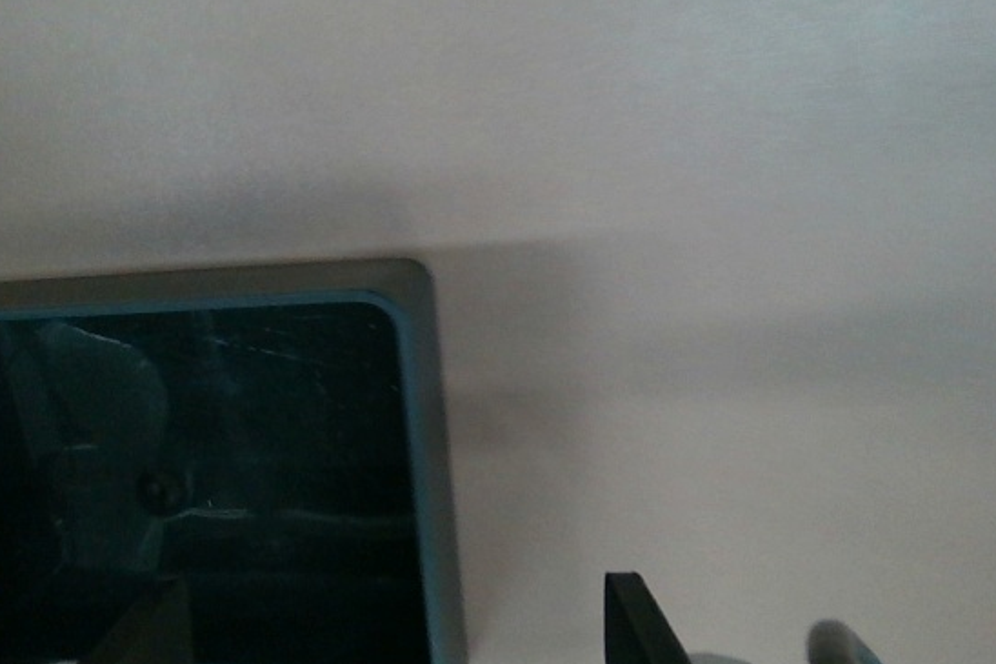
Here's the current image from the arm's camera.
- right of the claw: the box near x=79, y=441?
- no
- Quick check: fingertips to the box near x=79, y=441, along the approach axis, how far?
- about 0.195 meters
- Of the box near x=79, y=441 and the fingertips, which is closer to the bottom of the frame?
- the fingertips
